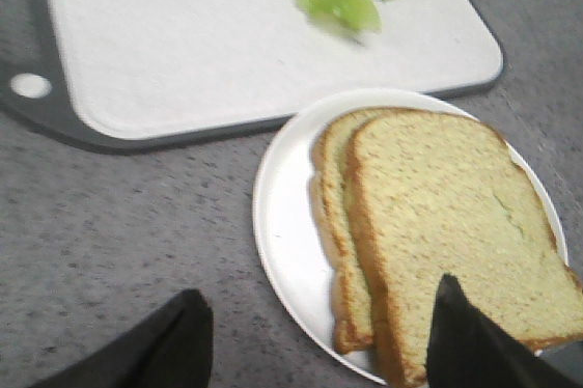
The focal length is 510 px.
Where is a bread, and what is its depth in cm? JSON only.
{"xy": [441, 201], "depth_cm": 27.0}
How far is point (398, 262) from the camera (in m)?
0.25
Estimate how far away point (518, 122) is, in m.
0.37
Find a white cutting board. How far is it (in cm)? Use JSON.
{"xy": [162, 61], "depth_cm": 29.8}
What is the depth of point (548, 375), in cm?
8.3
